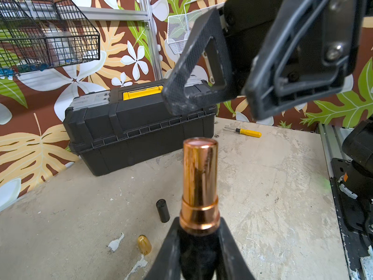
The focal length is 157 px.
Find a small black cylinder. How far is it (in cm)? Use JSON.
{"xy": [162, 210], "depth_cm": 31.3}
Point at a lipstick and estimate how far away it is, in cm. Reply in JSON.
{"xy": [200, 179], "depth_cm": 6.6}
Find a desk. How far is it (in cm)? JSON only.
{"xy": [280, 184], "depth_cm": 38.8}
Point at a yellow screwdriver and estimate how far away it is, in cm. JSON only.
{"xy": [248, 133], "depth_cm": 56.5}
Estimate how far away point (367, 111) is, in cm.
51.1
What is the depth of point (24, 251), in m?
0.304
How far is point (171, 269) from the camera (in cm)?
6.1
